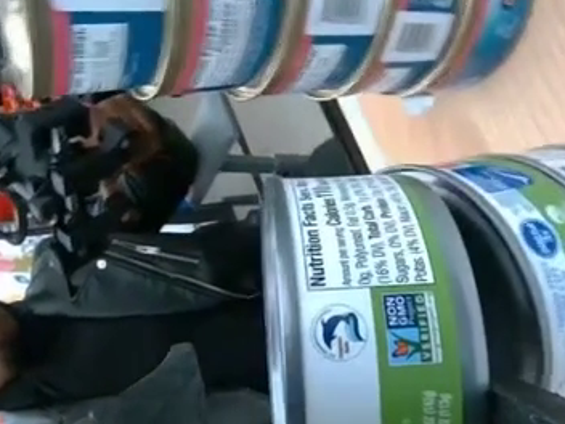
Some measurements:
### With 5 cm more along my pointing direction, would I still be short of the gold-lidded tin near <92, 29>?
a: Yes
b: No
a

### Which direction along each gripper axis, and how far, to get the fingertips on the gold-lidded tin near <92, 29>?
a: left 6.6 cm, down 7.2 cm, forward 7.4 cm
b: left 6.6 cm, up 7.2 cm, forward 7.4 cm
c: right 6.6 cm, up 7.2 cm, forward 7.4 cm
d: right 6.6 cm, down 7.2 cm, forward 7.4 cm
b

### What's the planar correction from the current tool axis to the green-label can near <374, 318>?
Right 0.6 cm, up 1.8 cm

